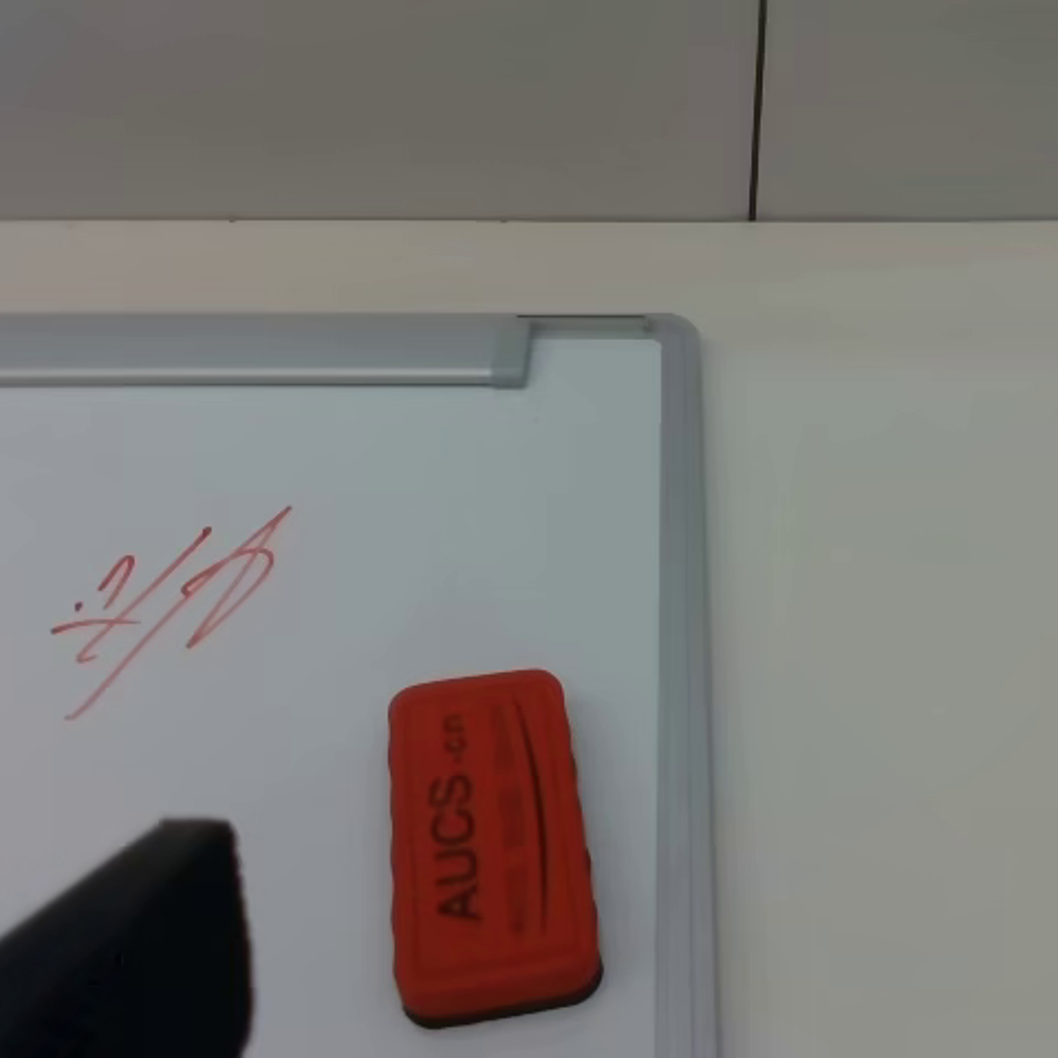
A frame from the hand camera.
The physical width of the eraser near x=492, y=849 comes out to 2 inches.
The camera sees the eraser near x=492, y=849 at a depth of 15 inches.
